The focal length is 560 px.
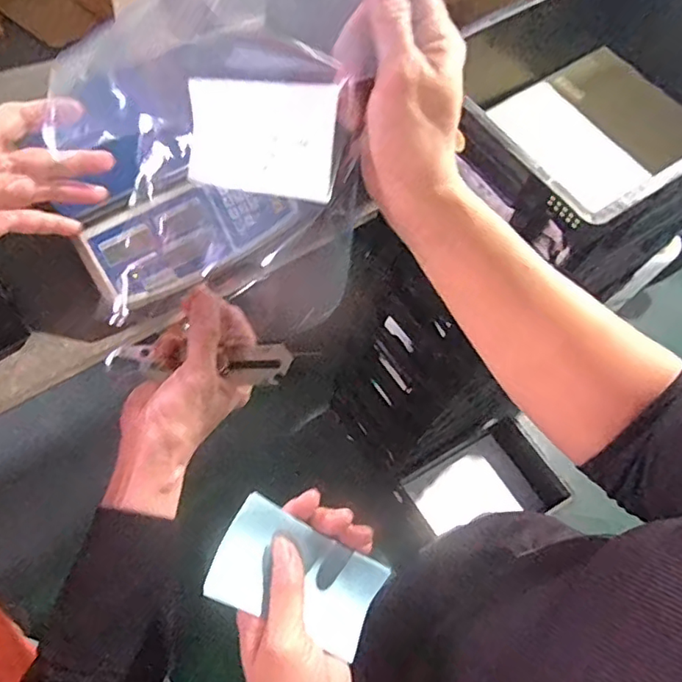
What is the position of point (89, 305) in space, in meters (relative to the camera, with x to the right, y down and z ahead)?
(-0.317, -0.044, 0.674)

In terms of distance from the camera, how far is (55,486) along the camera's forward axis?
1.24m

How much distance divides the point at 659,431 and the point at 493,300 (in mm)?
117

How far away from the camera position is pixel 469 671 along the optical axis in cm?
32.8

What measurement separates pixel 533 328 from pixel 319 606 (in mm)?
205

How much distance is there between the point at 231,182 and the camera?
35.3 cm

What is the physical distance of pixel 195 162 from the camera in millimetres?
365

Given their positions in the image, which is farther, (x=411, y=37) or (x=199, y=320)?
(x=199, y=320)

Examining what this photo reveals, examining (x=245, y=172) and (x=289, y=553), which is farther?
(x=245, y=172)

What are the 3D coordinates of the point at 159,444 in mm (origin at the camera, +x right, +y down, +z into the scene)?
(-112, 64, 328)

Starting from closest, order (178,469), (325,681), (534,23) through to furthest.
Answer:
1. (325,681)
2. (178,469)
3. (534,23)

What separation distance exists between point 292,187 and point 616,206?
0.31 meters

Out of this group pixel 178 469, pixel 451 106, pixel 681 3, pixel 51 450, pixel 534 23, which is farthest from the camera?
pixel 51 450

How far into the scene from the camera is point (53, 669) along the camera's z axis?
299 mm

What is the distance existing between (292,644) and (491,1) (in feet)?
2.54

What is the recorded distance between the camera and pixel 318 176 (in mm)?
324

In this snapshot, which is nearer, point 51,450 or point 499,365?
point 499,365

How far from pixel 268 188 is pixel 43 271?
43.6 centimetres

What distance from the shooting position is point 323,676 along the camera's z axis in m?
0.28

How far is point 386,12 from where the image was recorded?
29.4cm

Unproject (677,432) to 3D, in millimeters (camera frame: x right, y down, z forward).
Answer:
(183, 52, 325)

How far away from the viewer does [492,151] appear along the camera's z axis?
1.757ft

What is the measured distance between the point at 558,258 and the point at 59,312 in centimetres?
56.3
